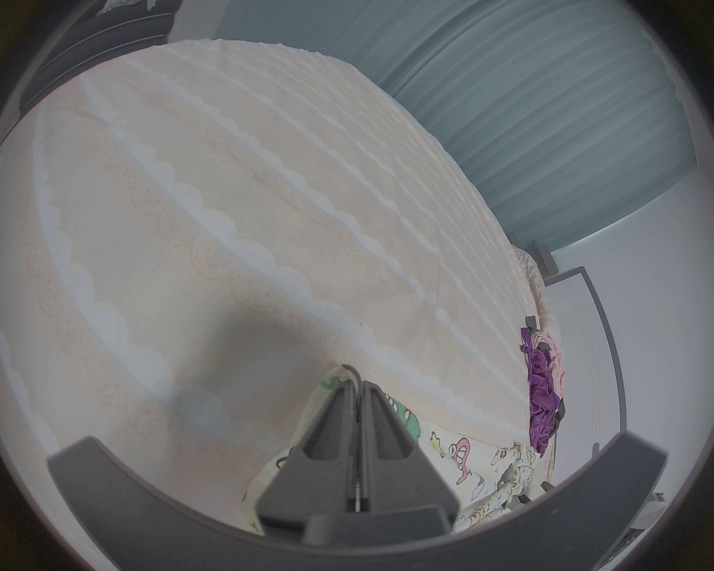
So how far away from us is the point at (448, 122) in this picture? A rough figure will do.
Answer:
About 88 cm
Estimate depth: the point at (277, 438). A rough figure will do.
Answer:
About 7 cm
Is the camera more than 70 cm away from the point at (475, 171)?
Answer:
Yes
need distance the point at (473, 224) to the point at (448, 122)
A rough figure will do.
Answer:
About 95 cm
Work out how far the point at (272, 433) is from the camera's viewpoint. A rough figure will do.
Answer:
About 7 cm
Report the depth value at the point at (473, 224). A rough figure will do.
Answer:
About 46 cm
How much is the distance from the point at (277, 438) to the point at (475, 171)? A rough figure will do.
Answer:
About 151 cm
